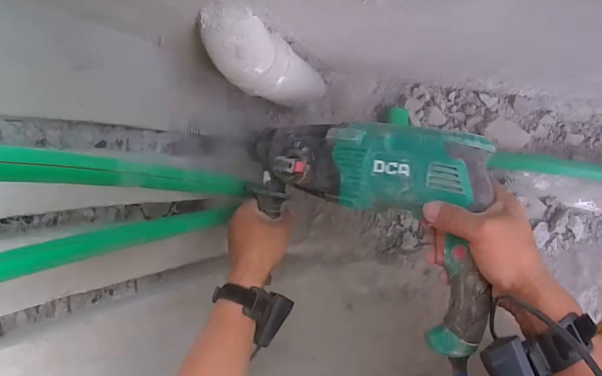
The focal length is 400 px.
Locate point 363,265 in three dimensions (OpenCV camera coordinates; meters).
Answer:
(0.099, 0.122, 0.613)

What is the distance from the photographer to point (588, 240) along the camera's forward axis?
1.724ft

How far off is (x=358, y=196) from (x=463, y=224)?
0.395ft

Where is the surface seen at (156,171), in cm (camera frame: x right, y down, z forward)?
(-13.6, -1.9, 36.2)

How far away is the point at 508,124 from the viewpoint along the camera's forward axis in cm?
53.8

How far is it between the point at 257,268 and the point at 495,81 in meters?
0.431

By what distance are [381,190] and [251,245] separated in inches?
6.82

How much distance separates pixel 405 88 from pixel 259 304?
1.337 ft

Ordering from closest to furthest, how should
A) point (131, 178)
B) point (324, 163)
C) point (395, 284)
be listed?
1. point (131, 178)
2. point (324, 163)
3. point (395, 284)

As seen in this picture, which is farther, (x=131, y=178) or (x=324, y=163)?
(x=324, y=163)

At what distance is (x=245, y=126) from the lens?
634 mm

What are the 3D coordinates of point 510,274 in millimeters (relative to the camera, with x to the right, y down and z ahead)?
(166, 62, 277)

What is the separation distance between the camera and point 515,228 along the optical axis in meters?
0.283

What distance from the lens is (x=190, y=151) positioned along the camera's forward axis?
0.610 meters

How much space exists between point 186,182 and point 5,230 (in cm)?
20.8

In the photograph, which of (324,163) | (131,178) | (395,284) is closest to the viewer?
(131,178)

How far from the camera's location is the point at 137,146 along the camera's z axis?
52.5 cm

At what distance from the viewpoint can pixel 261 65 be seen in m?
0.433

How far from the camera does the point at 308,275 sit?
647 mm

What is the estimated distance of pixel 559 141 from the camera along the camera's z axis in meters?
0.542

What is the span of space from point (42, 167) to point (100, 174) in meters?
0.054
